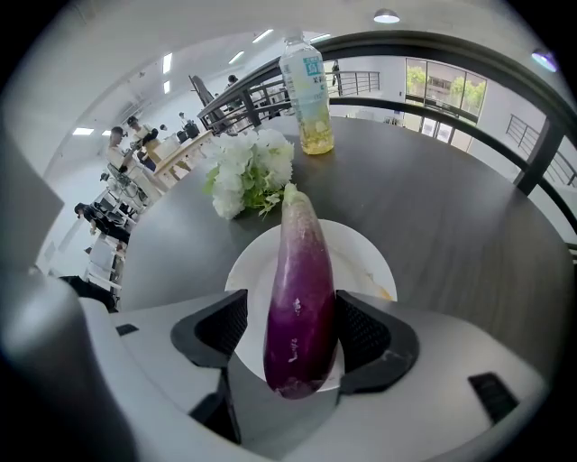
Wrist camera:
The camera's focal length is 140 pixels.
What's the depth to the purple eggplant at <297, 297>? 68 millimeters
Please report the distance between the lens and the white plate at <361, 261>. 110 millimeters
what depth is pixel <268, 191> at 185 millimeters
